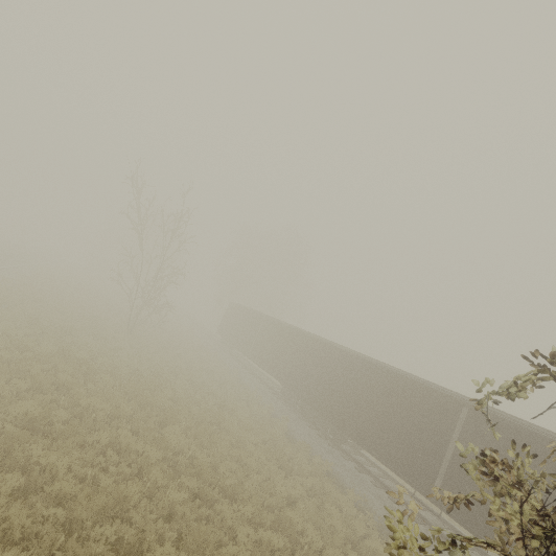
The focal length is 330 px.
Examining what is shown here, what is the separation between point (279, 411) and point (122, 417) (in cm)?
1149

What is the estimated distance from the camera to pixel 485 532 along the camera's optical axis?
1020 cm

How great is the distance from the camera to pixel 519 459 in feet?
13.1

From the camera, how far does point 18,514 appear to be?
17.0 feet

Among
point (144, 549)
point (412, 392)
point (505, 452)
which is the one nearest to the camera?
point (144, 549)

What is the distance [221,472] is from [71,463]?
4.58 meters

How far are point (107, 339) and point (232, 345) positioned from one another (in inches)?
509

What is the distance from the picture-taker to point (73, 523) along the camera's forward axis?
613 cm

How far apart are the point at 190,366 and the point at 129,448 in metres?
12.6

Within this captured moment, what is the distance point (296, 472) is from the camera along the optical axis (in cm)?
1308

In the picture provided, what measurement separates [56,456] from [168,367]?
11518 mm

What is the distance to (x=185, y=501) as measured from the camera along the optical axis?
26.7 feet

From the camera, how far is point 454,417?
12400 millimetres

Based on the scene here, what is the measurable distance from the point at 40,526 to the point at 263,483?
6793 millimetres

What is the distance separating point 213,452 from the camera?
36.1 feet

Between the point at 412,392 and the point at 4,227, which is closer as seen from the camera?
the point at 412,392

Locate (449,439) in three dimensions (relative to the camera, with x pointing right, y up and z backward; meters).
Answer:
(6.18, -5.87, -12.18)

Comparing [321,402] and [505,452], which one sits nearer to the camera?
[505,452]

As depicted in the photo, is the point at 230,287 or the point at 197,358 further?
the point at 230,287

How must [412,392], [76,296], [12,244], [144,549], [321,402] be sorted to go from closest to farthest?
[144,549] → [412,392] → [321,402] → [76,296] → [12,244]

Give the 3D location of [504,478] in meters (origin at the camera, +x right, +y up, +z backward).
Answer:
(2.43, -2.17, -3.65)
